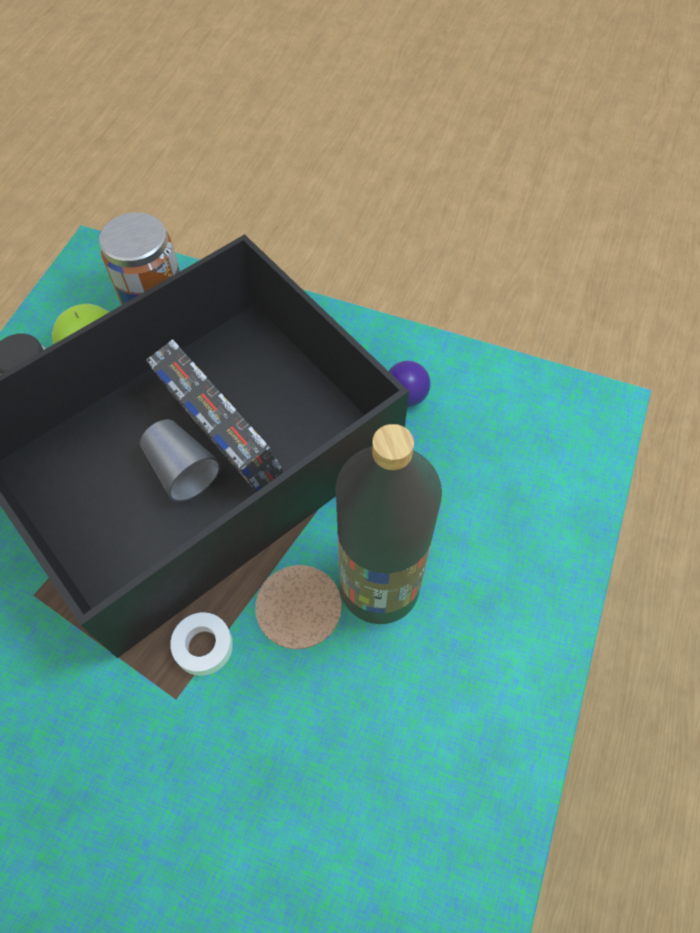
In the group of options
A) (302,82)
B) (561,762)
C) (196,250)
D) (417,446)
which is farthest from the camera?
(302,82)

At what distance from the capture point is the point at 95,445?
0.902 metres

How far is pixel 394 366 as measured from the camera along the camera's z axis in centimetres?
90.2

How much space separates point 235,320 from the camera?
0.994 metres

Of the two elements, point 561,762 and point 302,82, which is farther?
point 302,82

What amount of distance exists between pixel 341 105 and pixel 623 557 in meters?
1.781

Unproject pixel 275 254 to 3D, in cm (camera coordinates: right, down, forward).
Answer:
(-22.1, -63.0, 221.9)

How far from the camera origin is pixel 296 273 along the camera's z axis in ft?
7.161

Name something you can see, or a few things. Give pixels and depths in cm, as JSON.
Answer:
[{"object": "box", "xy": [216, 416], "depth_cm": 81.3}, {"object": "bottle", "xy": [386, 526], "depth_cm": 58.8}]

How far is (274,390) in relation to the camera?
94.0cm

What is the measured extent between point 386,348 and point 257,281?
0.608ft

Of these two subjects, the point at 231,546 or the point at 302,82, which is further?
the point at 302,82

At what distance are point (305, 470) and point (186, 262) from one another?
0.445 meters

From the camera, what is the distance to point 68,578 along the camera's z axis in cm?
80.1

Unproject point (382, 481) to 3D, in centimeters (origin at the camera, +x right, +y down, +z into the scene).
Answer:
(2.5, 1.1, 56.5)

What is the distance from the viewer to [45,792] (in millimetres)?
721

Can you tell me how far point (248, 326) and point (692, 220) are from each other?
72.37 inches

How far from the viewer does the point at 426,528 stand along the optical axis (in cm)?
60.4
